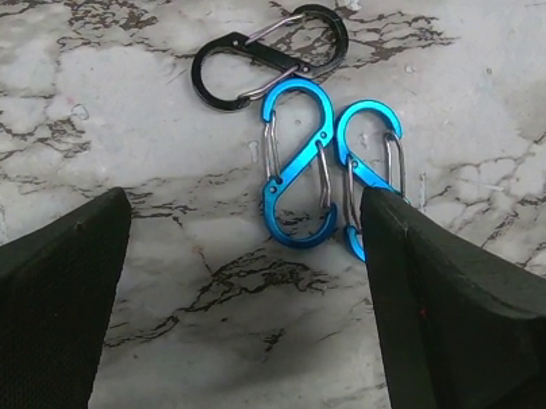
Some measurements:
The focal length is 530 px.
To get to the small blue metal S-shaped clip at (281, 180), does the black clip at (233, 42) need to travel up or down in the frame? Format: JSON
Answer: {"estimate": "down"}
Judging by the picture, is the gripper right of the small blue metal S-shaped clip at (281, 180) or left of it? Format: JSON
Answer: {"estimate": "left"}
